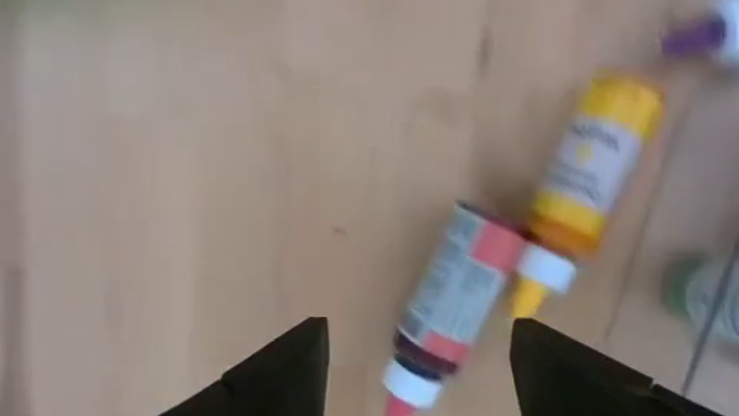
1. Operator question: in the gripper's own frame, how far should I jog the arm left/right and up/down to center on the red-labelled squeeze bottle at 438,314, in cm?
1.9 to the right / 4.6 down
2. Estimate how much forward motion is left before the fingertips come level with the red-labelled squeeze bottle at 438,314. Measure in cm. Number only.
10.3
